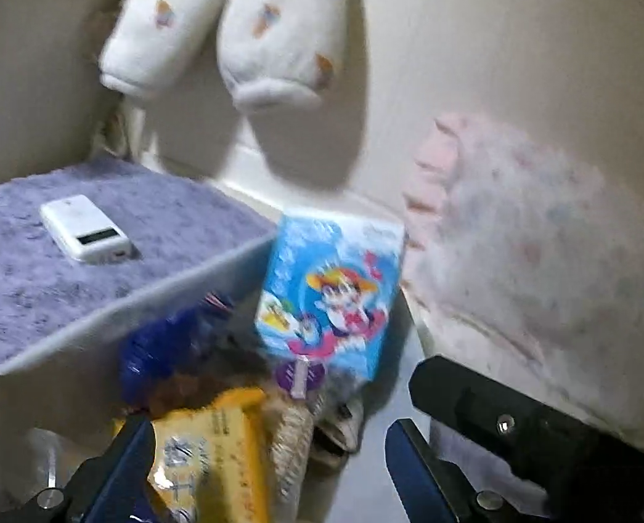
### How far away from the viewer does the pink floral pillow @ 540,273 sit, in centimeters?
Approximately 32.4 centimeters.

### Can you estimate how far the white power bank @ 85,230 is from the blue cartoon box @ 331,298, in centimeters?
Somewhere around 27.4 centimeters.

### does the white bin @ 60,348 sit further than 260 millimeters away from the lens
no

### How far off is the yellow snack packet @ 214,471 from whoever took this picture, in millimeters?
Depth: 125 millimeters.

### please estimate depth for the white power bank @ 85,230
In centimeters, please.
Close to 33.5 centimeters.

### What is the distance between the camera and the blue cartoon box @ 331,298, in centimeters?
22.8 centimeters from the camera.

